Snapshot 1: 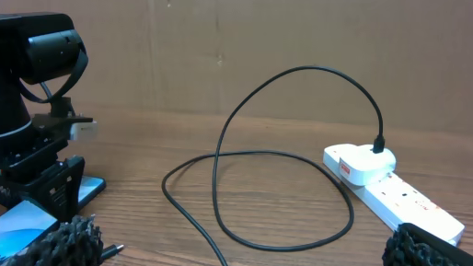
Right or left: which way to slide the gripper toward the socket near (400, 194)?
right

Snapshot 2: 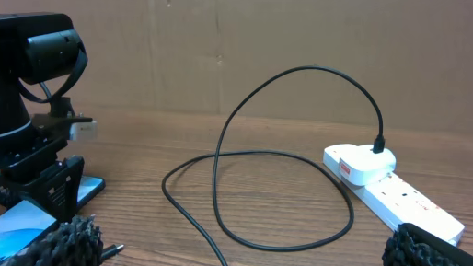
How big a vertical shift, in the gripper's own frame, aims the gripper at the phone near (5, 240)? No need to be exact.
0.17 m down

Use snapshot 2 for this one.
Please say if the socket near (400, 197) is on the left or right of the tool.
right

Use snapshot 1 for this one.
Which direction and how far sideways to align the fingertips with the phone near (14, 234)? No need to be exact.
0.26 m to the left

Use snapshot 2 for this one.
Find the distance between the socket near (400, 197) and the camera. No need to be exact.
0.36 m

